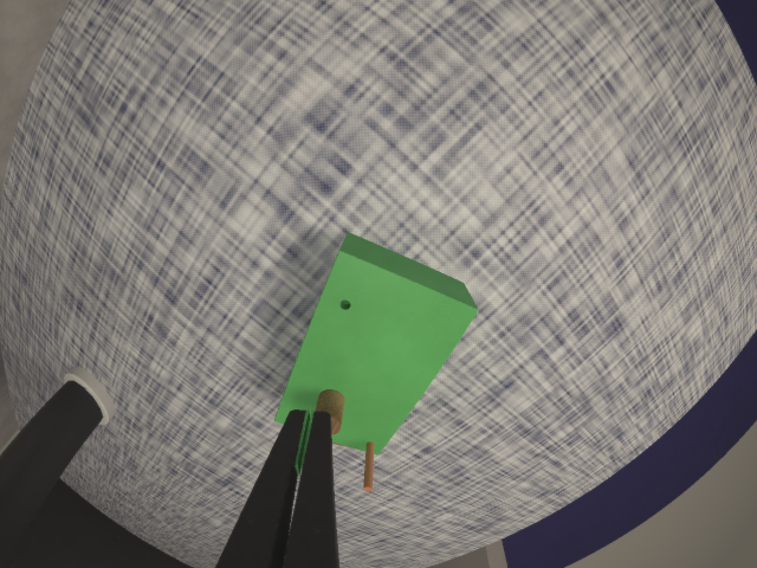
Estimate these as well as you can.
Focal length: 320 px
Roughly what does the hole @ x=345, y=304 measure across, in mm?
7mm
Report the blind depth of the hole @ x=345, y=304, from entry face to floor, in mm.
7mm
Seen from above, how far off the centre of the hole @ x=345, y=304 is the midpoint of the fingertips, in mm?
8mm
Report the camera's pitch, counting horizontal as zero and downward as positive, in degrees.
67 degrees
